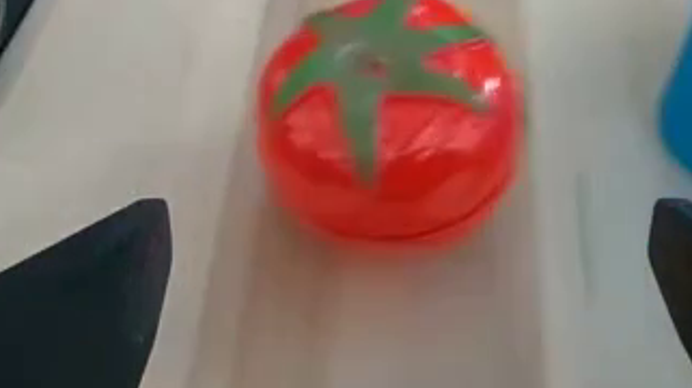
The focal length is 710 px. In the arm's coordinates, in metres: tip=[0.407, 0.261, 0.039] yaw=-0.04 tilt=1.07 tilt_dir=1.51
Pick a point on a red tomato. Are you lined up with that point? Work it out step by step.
Red tomato: at (386, 117)
Spot straight below the gripper: (404, 347)
Gap right in the image ≈ -0.006 m
Gap up in the image ≈ 0.024 m
Image right, in the arm's axes = (cos(yaw), sin(yaw)) = (cos(-0.04), sin(-0.04)) = (0.999, -0.040)
Image up, in the arm's axes = (-sin(yaw), cos(yaw)) = (0.040, 0.999)
Move = gap right × image right + gap up × image up = -0.006 × (0.999, -0.040) + 0.024 × (0.040, 0.999) = (-0.005, 0.024) m
Target = tip + move = (0.407, 0.261) + (-0.005, 0.024) = (0.402, 0.285) m
Length of the move = √((-0.005)² + 0.024²) = 0.025 m
Lined up (within 0.02 m)? 0.025 ≥ 0.02, so no
